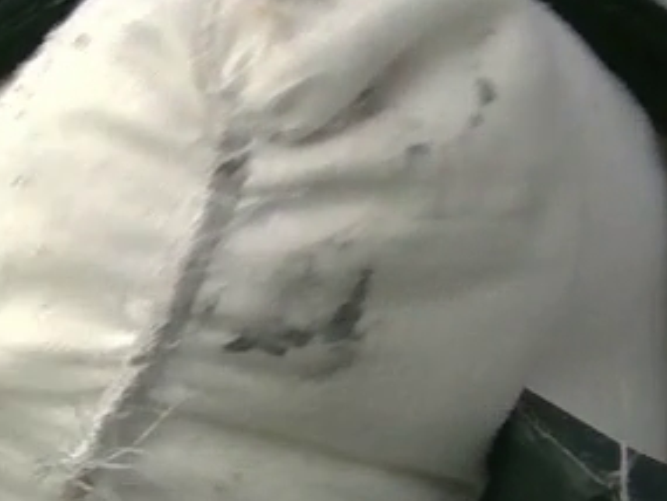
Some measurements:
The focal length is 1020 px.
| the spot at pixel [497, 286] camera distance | 0.13 m |
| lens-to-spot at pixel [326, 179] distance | 0.12 m |
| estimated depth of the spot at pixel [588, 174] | 0.14 m |
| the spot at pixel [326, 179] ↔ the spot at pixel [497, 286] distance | 0.03 m |
